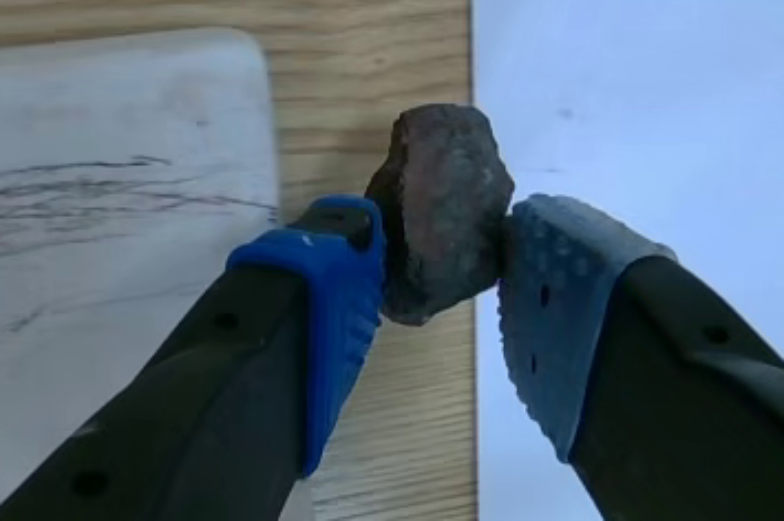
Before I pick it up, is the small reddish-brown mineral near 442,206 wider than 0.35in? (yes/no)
Yes
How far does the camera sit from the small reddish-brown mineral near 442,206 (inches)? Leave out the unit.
5.6
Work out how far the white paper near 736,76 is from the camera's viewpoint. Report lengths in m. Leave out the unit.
0.134
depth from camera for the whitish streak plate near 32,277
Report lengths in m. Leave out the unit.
0.123
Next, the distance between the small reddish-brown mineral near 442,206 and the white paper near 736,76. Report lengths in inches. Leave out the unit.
2.0
